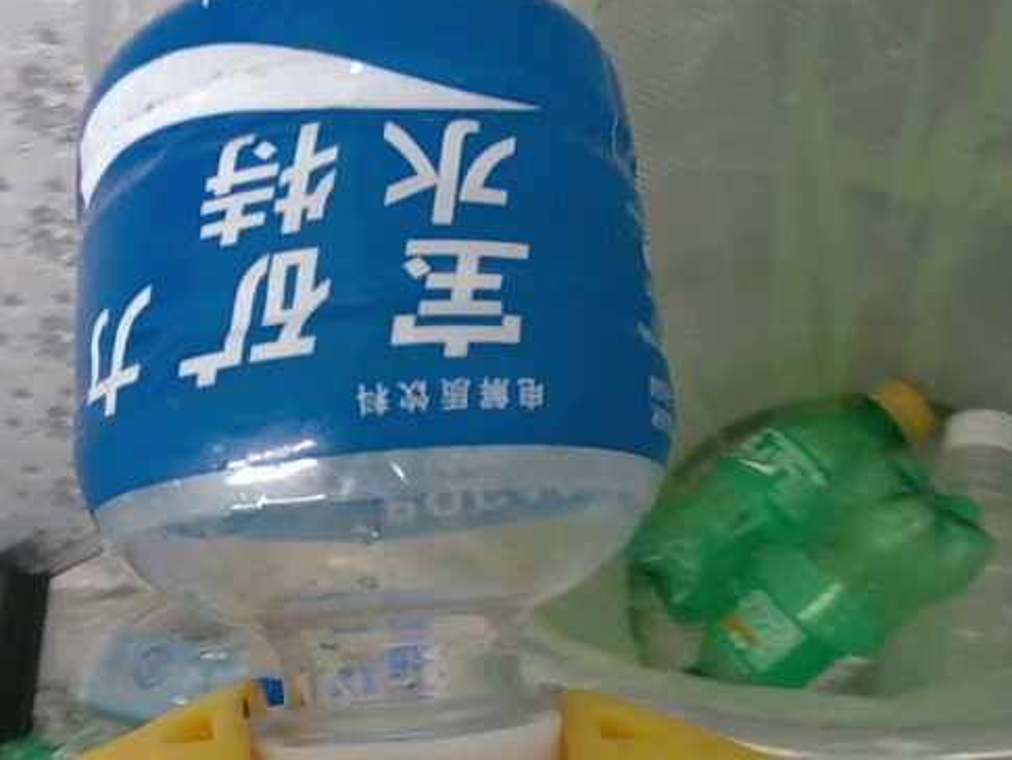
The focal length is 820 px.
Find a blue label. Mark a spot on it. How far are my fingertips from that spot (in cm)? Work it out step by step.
Where the fingertips would meet: at (412, 735), depth ≈ 9.3 cm
Blue label: at (362, 216), depth ≈ 7.3 cm
Ahead = object depth − fingertip depth = 7.3 − 9.3 = -2.0 cm
Right of the fingertips ≈ -0.5 cm
Down from the fingertips ≈ -5.4 cm
Straight-line distance = √(ahead² + right² + down²) = √((-2.0)² + (-0.5)² + (-5.4)²) = 5.8 cm
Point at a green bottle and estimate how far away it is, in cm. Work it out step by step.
Position in the image: (760, 497)
Opposite edges: (656, 589), (890, 382)
Size in pixels = √((890 − 656)² + (589 − 382)²) = 312 px
True size ≈ 16.0 cm
Depth = focal length × true size ÷ size in pixels = 820 × 16.0 ÷ 312 = 42.1 cm
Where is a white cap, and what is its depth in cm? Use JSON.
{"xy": [977, 426], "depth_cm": 38.9}
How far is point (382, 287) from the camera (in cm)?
7.2
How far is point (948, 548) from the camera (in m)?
0.325
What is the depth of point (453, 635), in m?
0.080
